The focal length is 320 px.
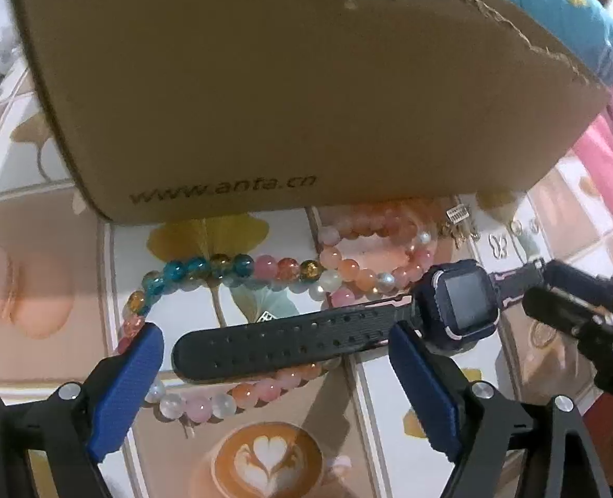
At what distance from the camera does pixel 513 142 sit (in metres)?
0.15

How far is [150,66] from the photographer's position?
0.07m

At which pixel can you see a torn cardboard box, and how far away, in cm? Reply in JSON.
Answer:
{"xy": [274, 93], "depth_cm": 9.0}

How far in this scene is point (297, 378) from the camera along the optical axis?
11.6 centimetres

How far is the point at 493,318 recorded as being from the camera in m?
0.14

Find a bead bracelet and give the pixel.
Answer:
(222, 268)

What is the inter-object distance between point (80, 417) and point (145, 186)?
0.275 feet

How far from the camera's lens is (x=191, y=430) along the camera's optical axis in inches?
3.86

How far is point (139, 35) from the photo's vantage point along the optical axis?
59 millimetres

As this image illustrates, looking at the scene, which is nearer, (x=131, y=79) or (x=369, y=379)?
(x=131, y=79)

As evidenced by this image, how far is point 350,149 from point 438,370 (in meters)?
0.09

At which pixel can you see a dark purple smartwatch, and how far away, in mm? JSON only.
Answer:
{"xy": [462, 302], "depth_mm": 137}

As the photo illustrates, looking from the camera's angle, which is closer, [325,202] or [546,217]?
[325,202]

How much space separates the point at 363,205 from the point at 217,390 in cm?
10.9

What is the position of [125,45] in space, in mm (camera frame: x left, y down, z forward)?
(45, -52, 60)

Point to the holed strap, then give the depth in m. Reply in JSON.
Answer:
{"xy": [285, 348], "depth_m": 0.115}

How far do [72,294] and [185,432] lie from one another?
7.1cm

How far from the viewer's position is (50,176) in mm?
123

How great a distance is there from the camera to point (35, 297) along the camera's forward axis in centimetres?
9.8

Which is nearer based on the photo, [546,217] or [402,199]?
[402,199]

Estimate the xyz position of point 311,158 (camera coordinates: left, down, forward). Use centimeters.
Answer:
(-0.2, -3.5, 12.2)
